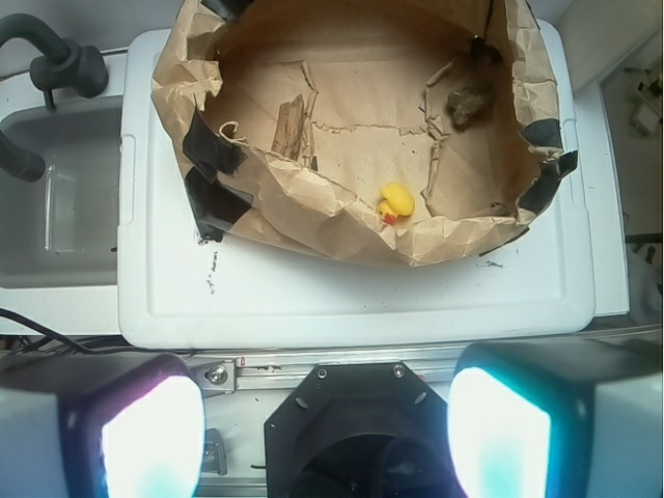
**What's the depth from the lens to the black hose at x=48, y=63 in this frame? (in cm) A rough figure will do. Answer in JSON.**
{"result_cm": 27}

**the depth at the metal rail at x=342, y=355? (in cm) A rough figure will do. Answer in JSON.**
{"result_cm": 29}

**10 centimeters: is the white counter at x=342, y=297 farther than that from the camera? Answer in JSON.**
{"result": true}

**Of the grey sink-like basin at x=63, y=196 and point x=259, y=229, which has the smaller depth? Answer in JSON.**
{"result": "point x=259, y=229"}

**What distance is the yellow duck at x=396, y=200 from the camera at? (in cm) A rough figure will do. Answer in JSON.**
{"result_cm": 29}

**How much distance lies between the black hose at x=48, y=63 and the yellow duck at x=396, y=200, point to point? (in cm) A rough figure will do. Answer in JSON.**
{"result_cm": 33}

